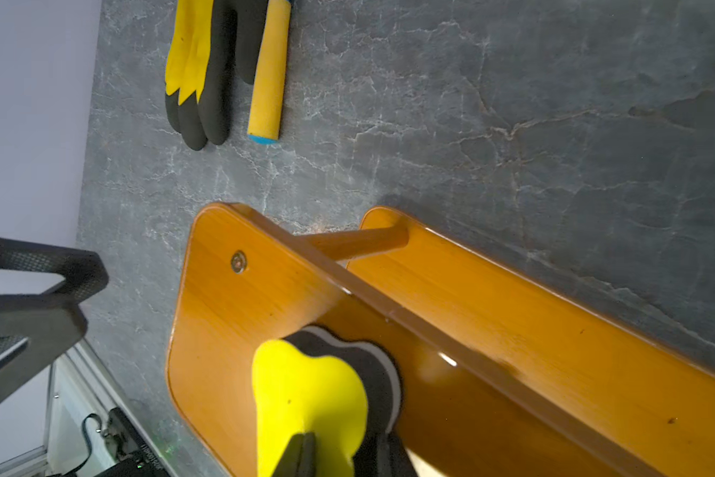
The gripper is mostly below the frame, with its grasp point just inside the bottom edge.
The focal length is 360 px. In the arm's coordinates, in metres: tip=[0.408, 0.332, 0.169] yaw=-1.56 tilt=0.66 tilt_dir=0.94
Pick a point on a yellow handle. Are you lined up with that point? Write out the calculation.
Yellow handle: at (269, 84)
Where the gripper would land if it went straight down: (343, 457)
Offset right in the image ≈ -0.158 m
Offset up in the image ≈ 0.158 m
Image right, in the arm's axes = (cos(yaw), sin(yaw)) = (cos(-1.56), sin(-1.56)) = (0.011, -1.000)
Image up, in the arm's axes = (-sin(yaw), cos(yaw)) = (1.000, 0.011)
Move = offset right × image right + offset up × image up = -0.158 × (0.011, -1.000) + 0.158 × (1.000, 0.011) = (0.156, 0.160) m
Target = tip + move = (0.408, 0.332) + (0.156, 0.160) = (0.564, 0.492) m
Distance to move = √(0.156² + 0.160²) = 0.223 m
Lined up (within 0.02 m)? 0.223 ≥ 0.02, so no
